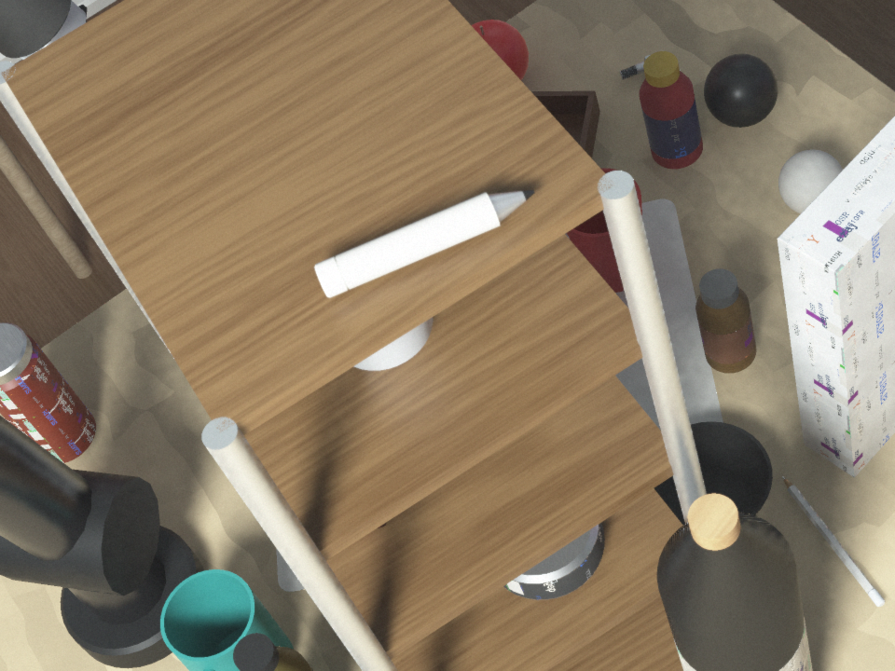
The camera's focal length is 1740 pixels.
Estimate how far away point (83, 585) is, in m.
1.32
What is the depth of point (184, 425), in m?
1.56
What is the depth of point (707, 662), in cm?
112.7
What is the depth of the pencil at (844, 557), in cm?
141.8
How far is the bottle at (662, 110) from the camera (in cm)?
148.2
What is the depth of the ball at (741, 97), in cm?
152.5
